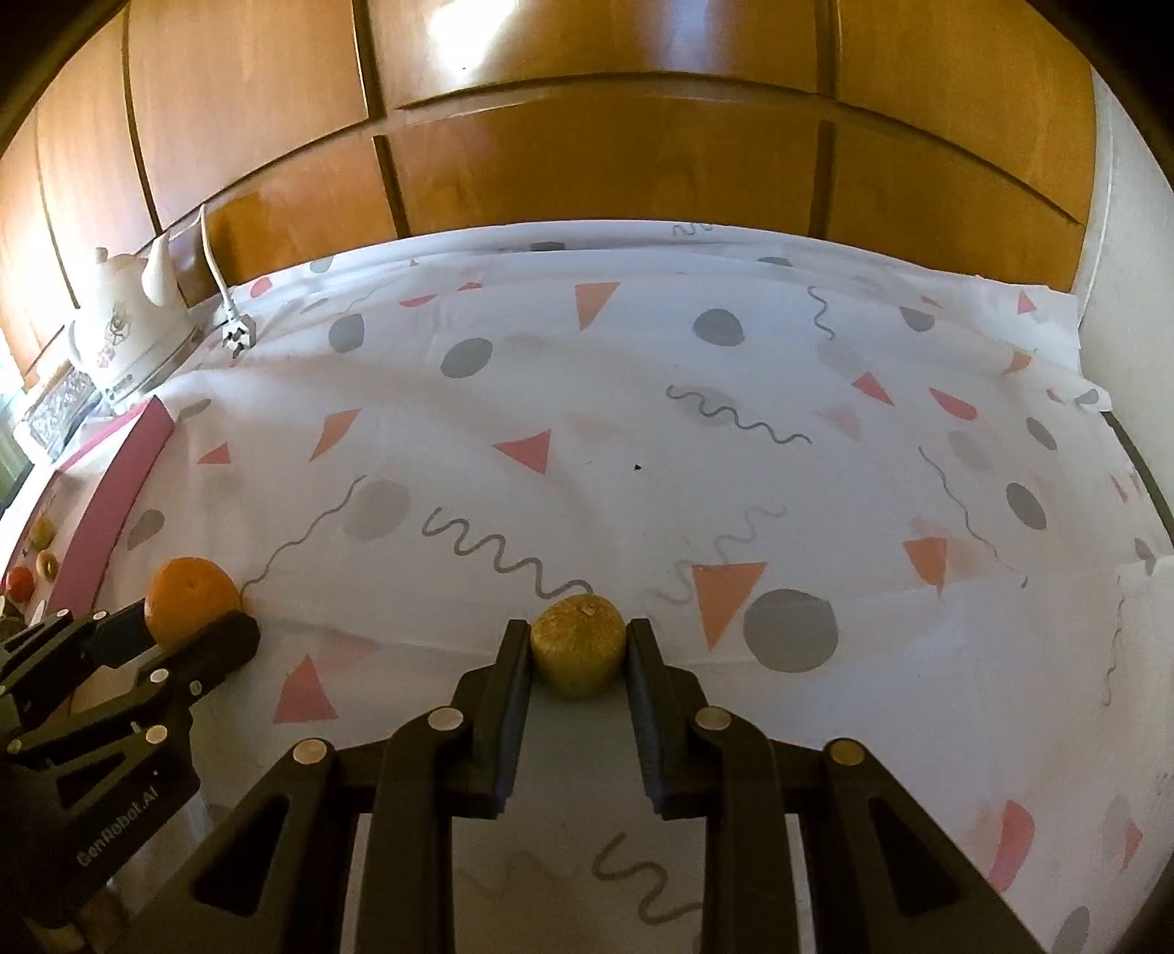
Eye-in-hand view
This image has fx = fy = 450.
the small yellow-green round fruit at (577, 641) ↔ the orange fruit at (202, 597) distance: 128 millimeters.
the small yellow-green round fruit at (577, 641) width: 23 millimeters.
the orange fruit at (202, 597) z distance from camera: 113 millimeters.
